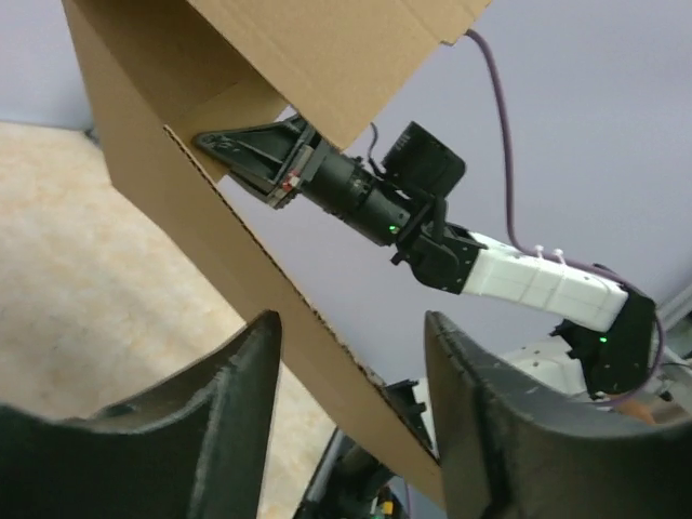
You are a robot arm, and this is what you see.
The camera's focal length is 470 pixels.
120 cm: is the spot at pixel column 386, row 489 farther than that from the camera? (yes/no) No
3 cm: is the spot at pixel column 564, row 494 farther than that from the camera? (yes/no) Yes
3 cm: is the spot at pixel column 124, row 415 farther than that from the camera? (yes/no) Yes
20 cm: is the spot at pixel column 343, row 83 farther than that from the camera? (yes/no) No
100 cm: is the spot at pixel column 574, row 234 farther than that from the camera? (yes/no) No
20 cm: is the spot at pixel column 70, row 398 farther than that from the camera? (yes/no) Yes
